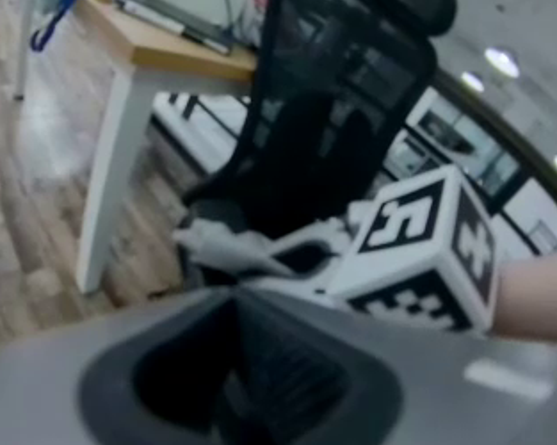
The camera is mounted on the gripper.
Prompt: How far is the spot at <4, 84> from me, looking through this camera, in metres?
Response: Approx. 0.815 metres.

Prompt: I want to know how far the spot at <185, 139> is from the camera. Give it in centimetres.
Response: Approx. 131.9 centimetres.

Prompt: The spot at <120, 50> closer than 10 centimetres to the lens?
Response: No.

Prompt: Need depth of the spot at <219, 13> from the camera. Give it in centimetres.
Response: Approx. 42.7 centimetres.

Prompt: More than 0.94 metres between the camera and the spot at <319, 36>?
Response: No.

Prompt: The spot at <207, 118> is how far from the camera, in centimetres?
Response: Approx. 145.4 centimetres.

